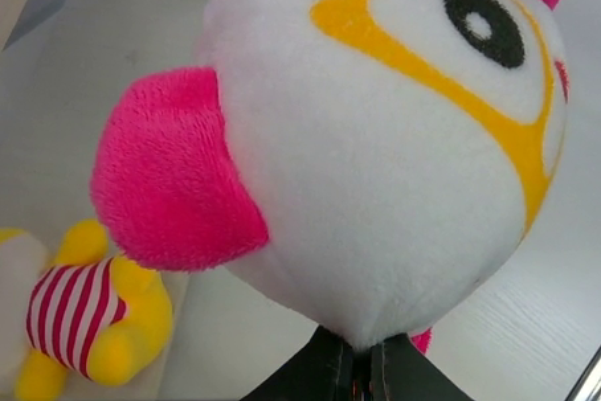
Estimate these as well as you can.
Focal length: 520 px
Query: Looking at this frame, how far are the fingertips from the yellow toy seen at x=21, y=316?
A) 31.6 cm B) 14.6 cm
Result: A) 31.6 cm
